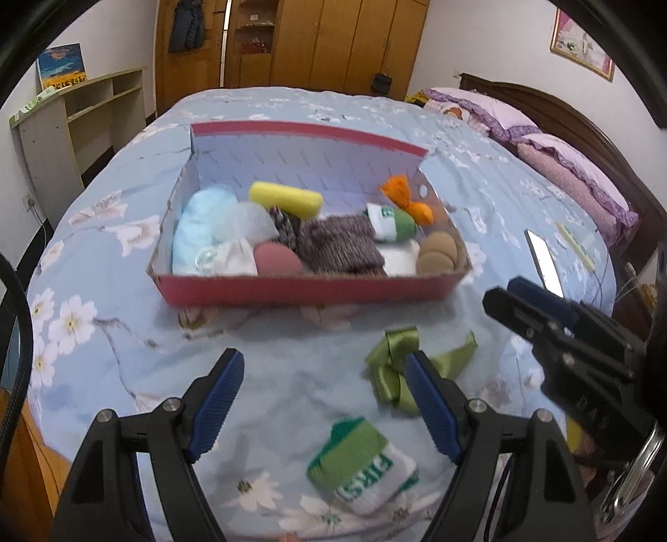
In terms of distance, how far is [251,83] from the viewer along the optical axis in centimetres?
209.7

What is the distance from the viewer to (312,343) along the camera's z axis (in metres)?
0.198

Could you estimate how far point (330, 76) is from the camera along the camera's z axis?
2.103 meters

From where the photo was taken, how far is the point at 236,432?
0.147 m

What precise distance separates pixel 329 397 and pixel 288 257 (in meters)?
0.113

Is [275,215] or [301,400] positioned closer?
[301,400]

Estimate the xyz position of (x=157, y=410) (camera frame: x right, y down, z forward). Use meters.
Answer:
(-0.054, 0.041, 0.063)

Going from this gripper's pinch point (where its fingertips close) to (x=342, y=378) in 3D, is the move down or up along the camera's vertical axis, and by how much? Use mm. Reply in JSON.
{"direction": "down", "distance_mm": 36}

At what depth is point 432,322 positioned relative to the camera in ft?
0.755

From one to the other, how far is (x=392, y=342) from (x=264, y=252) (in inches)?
4.81

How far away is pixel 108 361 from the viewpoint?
14.6 centimetres

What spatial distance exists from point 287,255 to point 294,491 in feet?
0.584

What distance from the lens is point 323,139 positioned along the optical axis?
0.816 feet

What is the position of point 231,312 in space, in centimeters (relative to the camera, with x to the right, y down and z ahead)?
(-7.3, 2.2, 19.7)

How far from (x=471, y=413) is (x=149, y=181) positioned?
407mm

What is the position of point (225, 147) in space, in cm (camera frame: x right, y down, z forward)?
(-10.6, -15.0, 23.6)

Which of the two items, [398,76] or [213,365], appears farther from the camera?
[398,76]

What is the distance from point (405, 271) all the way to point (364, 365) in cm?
10.0

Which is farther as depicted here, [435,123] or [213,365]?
[435,123]

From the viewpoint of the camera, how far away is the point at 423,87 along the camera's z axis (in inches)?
81.74

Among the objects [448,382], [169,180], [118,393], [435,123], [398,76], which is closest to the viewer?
[448,382]

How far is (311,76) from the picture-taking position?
2078mm

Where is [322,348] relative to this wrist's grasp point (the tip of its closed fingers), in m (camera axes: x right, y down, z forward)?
(0.000, 0.015, 0.066)

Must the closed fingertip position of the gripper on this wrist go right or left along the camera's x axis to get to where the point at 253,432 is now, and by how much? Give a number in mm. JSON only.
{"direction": "left", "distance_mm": 47}

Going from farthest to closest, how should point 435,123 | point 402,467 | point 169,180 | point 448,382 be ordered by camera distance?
point 435,123, point 169,180, point 402,467, point 448,382

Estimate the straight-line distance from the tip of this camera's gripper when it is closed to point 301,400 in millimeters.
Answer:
64

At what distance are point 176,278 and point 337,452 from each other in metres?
0.153
